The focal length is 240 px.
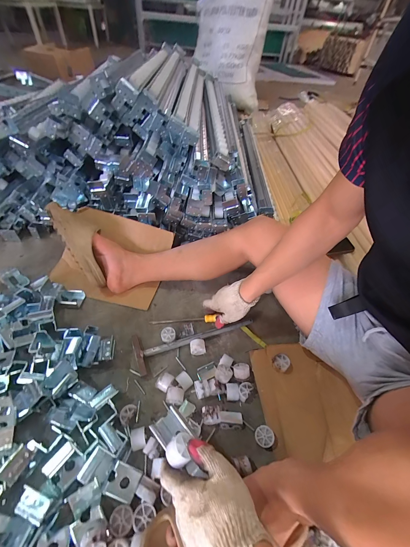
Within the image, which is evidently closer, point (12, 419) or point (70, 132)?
point (12, 419)

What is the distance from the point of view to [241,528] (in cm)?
24.2

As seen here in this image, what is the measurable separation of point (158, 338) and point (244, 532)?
0.404 m

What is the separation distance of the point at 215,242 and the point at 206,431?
0.414m

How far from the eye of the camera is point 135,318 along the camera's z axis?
0.617 metres

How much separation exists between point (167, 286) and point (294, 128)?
1.309 meters

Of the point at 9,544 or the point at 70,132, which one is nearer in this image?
the point at 9,544

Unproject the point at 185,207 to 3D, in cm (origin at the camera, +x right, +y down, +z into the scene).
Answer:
(-5.8, -19.4, 71.1)

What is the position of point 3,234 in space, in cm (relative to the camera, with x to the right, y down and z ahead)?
(-64.0, -12.3, 76.8)

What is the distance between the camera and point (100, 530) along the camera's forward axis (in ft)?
1.142

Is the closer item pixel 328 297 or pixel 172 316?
pixel 328 297

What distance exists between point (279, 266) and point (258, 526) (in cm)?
36.9

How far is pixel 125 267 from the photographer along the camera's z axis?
0.646m

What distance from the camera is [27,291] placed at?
602 mm

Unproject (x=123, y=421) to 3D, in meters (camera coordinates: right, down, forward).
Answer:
(-0.154, 0.279, 0.455)

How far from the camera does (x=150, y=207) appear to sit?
0.749 m

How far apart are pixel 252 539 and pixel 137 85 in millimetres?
839

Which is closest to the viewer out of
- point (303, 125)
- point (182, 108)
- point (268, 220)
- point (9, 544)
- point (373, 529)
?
point (373, 529)

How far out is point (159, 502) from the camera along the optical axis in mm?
394

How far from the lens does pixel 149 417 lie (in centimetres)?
47.8

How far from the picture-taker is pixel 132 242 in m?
0.696

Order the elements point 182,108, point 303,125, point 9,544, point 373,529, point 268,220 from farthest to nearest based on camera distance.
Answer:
point 303,125 > point 182,108 > point 268,220 > point 9,544 > point 373,529

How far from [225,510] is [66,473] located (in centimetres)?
29.0
